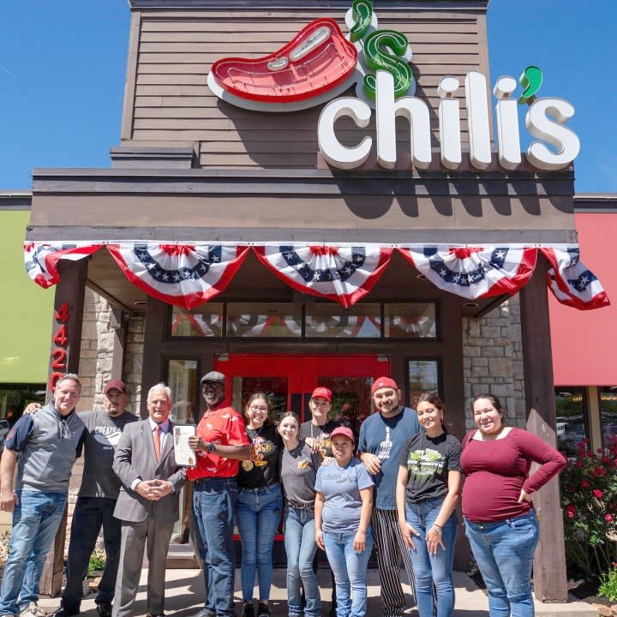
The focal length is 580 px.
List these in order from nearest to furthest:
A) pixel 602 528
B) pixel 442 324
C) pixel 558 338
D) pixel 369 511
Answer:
pixel 369 511, pixel 602 528, pixel 442 324, pixel 558 338

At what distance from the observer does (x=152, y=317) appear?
24.3ft

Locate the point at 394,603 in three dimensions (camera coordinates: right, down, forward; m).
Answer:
(0.69, 2.37, 4.66)

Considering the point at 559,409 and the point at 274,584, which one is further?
the point at 559,409

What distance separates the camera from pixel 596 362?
8.73m

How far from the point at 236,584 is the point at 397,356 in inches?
126

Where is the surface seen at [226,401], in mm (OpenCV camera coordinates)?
(-1024, 1163, 7273)

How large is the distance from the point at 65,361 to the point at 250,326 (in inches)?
97.4

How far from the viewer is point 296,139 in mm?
8359

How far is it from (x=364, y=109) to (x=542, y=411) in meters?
3.63

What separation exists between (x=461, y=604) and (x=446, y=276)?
3.12 m

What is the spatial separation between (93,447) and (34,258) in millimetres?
2003

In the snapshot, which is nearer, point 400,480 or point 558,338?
point 400,480

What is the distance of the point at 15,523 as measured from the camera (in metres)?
4.65

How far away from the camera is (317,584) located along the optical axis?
15.0 feet

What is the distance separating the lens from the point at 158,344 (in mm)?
7359

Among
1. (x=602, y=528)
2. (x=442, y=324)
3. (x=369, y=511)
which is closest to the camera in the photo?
(x=369, y=511)

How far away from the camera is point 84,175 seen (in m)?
5.97

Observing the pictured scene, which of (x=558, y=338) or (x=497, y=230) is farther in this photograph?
(x=558, y=338)

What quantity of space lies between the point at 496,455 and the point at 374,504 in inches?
49.2

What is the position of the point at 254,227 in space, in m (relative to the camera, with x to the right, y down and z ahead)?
(-0.56, -0.83, 5.98)

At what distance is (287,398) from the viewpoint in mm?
7270

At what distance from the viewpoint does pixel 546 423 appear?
18.6ft
